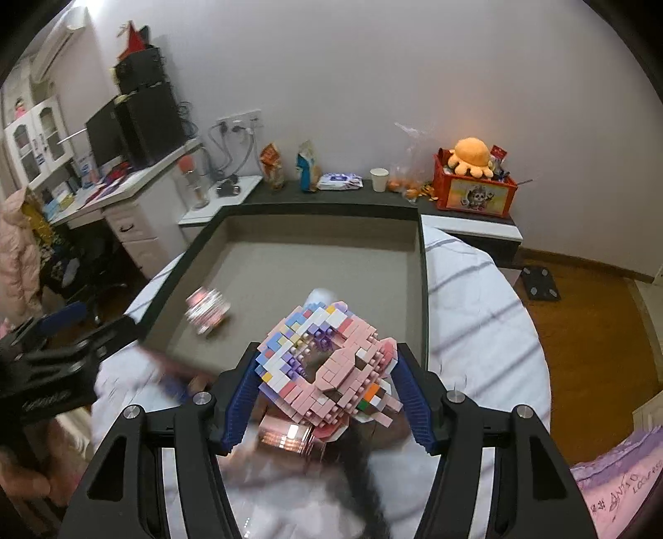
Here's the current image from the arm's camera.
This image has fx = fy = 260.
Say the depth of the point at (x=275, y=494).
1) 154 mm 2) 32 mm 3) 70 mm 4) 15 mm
1) 154 mm
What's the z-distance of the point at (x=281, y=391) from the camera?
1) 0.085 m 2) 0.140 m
1) 0.085 m
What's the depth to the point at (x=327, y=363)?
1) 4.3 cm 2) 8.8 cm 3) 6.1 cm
2) 8.8 cm
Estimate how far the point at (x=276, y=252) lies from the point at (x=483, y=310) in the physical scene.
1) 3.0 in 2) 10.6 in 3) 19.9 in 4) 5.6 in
2) 10.6 in
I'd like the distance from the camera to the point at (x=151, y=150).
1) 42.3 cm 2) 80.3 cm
2) 80.3 cm
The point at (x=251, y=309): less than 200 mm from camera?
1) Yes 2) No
2) No
